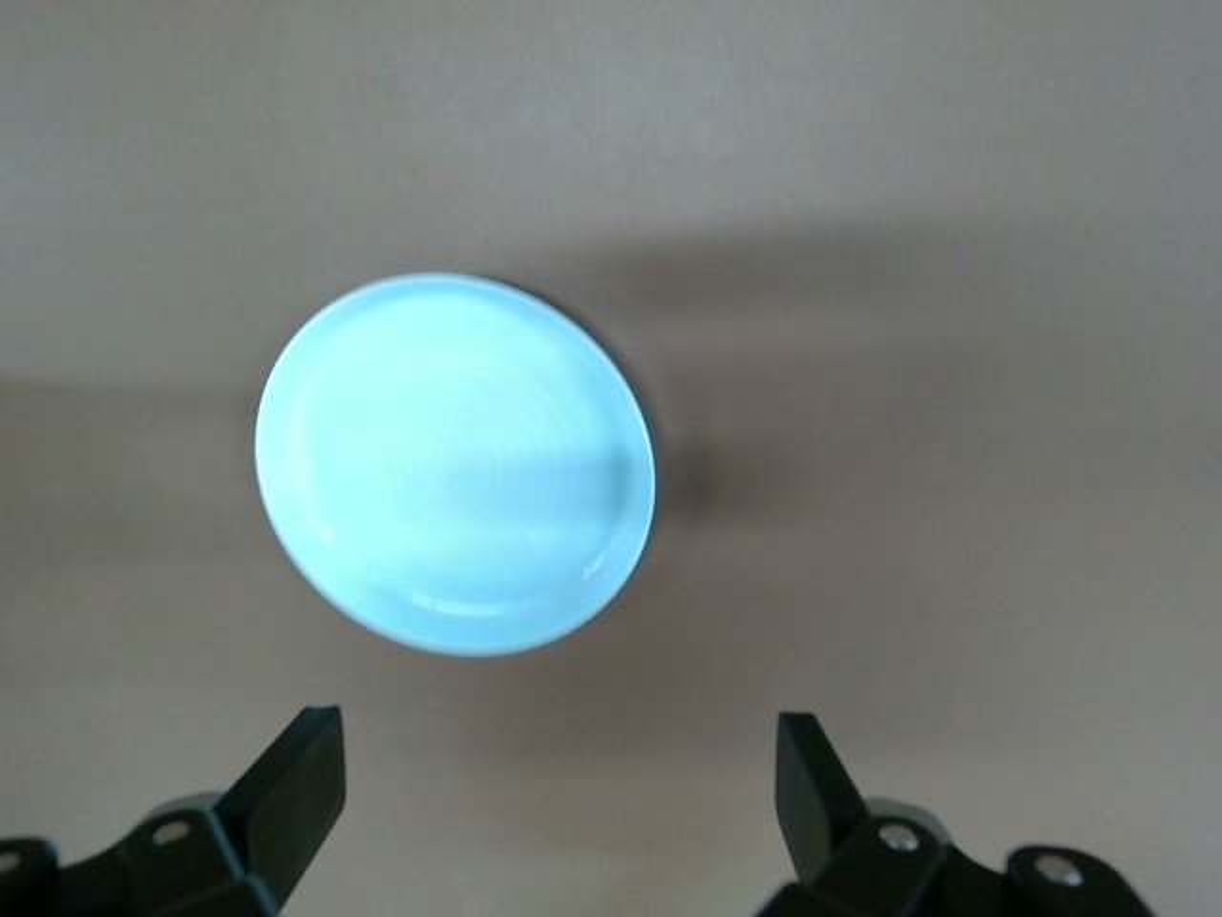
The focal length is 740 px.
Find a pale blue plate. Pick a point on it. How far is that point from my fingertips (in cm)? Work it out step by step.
Where the fingertips would meet: at (567, 730), depth ≈ 16.4 cm
Pale blue plate: at (455, 457), depth ≈ 35.2 cm
Ahead = object depth − fingertip depth = 35.2 − 16.4 = 18.8 cm
Right of the fingertips ≈ -6.6 cm
Down from the fingertips ≈ -6.2 cm
Total distance = √(ahead² + right² + down²) = √(18.8² + (-6.6)² + (-6.2)²) = 20.9 cm
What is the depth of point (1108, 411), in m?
0.32
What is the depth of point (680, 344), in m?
0.33
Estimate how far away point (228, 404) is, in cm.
35.4
